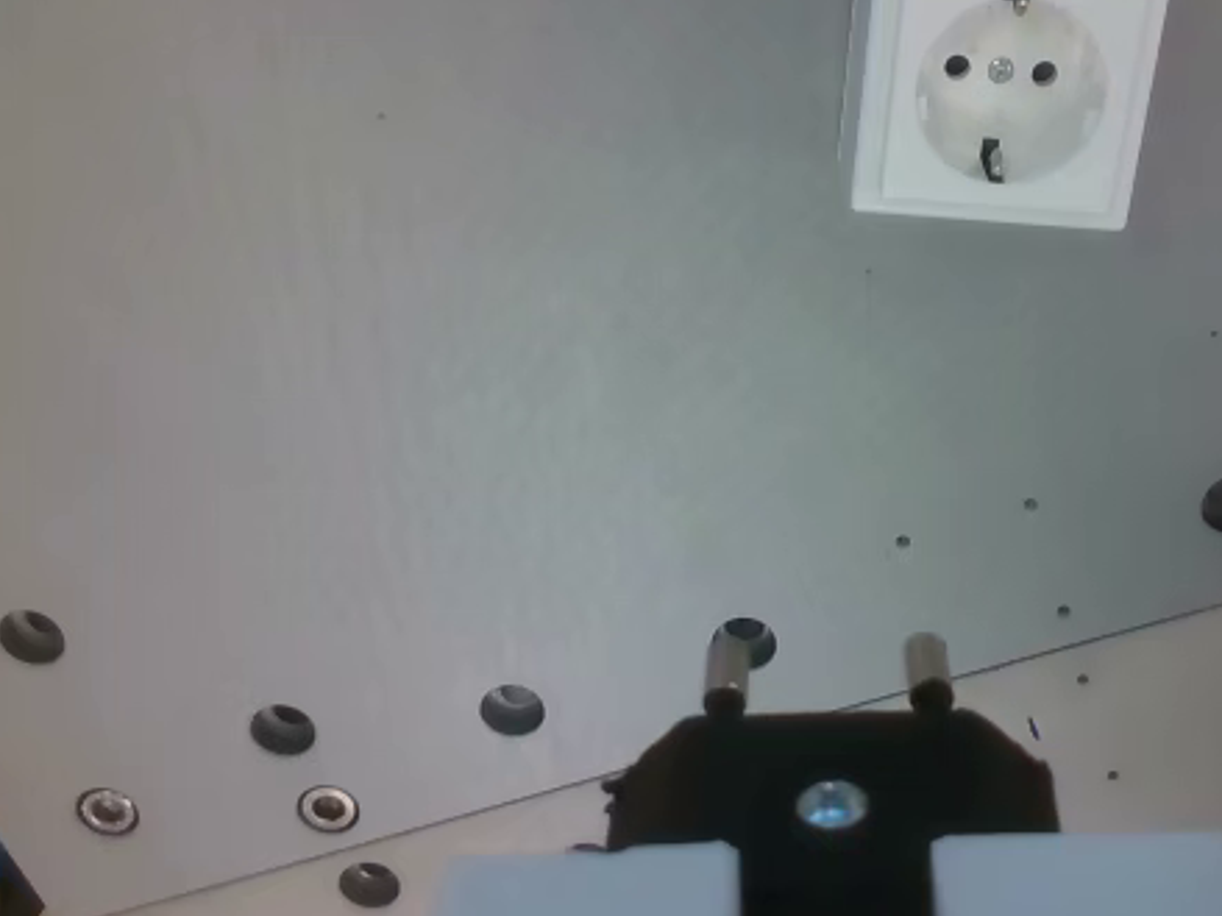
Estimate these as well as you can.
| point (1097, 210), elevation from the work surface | 5.2 cm. |
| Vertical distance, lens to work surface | 39.2 cm. |
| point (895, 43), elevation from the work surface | 4.9 cm. |
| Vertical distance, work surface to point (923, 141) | 5.2 cm. |
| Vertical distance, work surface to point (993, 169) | 4.8 cm. |
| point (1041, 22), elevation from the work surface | 4.3 cm. |
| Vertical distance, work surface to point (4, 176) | 0.0 cm. |
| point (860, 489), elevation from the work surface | 0.0 cm. |
